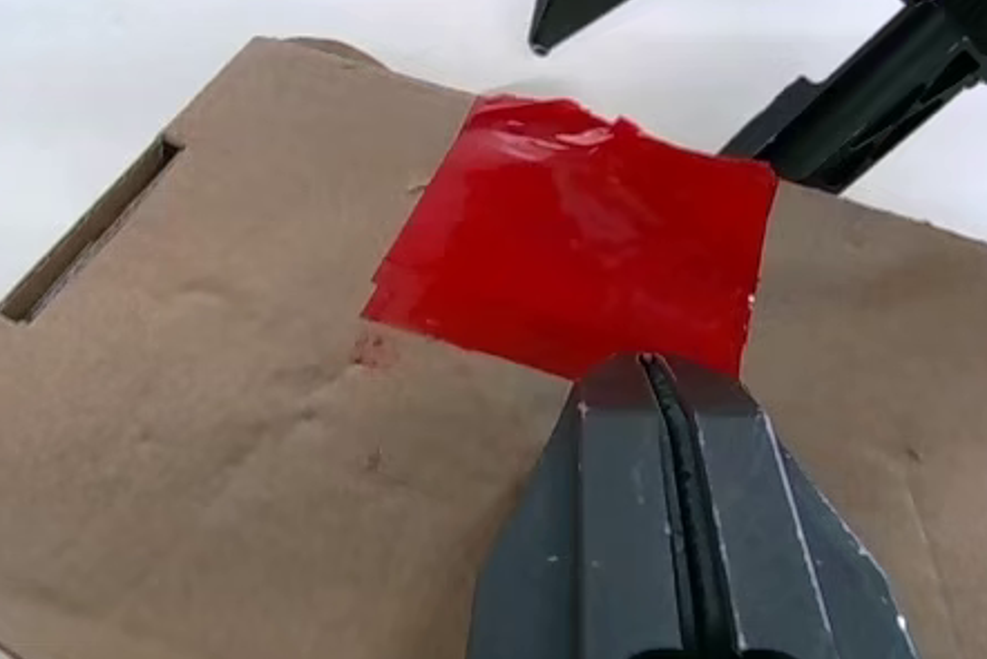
Should a rope on the box near (217, 497) be pulled leftwards to centre it in the frame?
Answer: no
If this photo were printed mirror-reversed across a two-page spread, which page would the box near (217, 497) be on, right or left?
Answer: right
